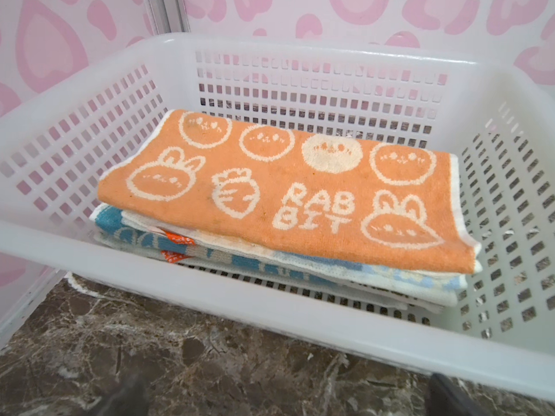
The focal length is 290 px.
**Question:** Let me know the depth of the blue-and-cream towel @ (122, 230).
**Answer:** Around 22.3 cm

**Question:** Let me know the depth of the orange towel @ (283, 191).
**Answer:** Around 22.3 cm

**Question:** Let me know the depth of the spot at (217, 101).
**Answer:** Around 33.0 cm

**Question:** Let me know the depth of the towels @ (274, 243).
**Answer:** Around 18.3 cm

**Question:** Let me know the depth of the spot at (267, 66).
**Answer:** Around 29.6 cm

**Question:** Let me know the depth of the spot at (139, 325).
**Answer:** Around 21.1 cm

